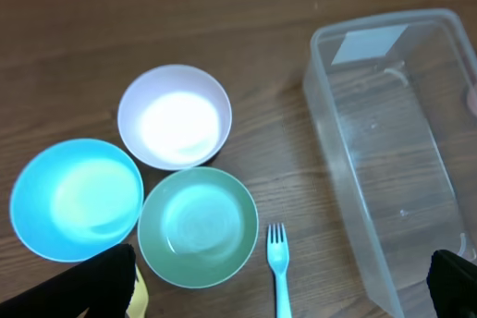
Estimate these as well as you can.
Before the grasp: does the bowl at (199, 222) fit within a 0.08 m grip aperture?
No.
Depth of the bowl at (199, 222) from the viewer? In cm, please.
34.7 cm.
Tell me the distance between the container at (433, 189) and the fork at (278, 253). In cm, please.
22.5 cm.
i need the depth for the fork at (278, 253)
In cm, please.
34.9 cm.
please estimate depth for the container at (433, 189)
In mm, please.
404 mm.
